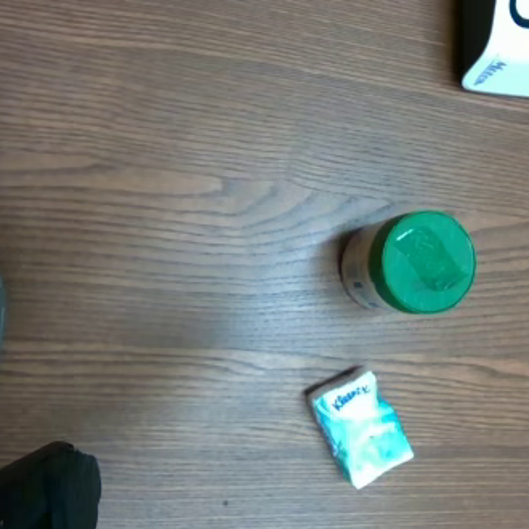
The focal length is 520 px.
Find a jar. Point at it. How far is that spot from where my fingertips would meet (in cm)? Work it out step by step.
Where the fingertips would meet: pixel (326, 474), depth ~ 9.5 cm
Jar: pixel (414, 263), depth ~ 32.2 cm
Forward = object depth - fingertip depth = 32.2 - 9.5 = 22.7 cm
Right of the fingertips ~ 5.2 cm
Down from the fingertips ~ -5.0 cm
Total distance = sqrt(forward**2 + right**2 + down**2) = sqrt(22.7**2 + 5.2**2 + (-5.0)**2) = 23.8 cm
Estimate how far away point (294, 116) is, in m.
0.389
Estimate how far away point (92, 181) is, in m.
0.351
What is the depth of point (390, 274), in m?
0.317
